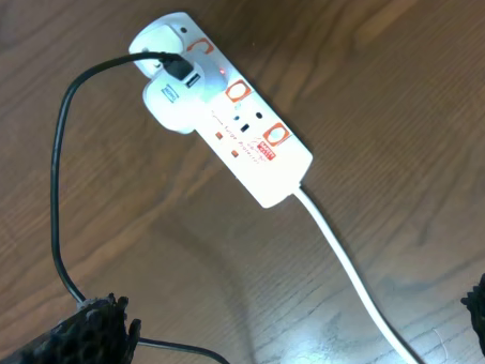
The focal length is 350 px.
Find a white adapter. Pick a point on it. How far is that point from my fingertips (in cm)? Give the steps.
Where the fingertips would meet: pixel (286, 317), depth ≈ 9.5 cm
White adapter: pixel (210, 104), depth ≈ 30.2 cm
Forward = object depth - fingertip depth = 30.2 - 9.5 = 20.7 cm
Right of the fingertips ≈ -6.7 cm
Down from the fingertips ≈ -11.0 cm
Distance = √(forward² + right² + down²) = √(20.7² + (-6.7)² + (-11.0)²) = 24.4 cm
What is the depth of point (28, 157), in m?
0.362
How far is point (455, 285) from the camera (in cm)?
32.3
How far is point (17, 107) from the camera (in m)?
0.363
